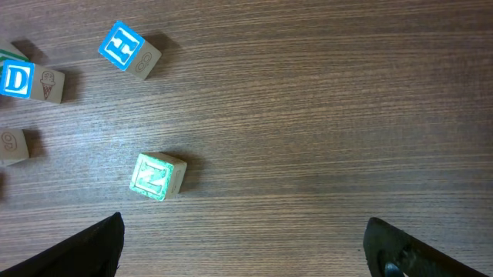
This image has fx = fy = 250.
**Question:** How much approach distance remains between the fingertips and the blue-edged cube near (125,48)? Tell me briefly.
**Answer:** 13.0 centimeters or so.

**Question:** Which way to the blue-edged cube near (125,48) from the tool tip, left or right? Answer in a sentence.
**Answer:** It's left for the blue-edged cube near (125,48).

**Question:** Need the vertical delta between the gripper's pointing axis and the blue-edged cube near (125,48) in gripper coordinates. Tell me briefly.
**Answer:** 5.4 centimeters up.

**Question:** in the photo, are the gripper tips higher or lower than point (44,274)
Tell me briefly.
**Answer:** In the photo, the gripper tips appear higher than point (44,274).

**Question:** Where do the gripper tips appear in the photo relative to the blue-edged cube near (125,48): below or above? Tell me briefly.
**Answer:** The gripper tips appear below the blue-edged cube near (125,48) in the photo.

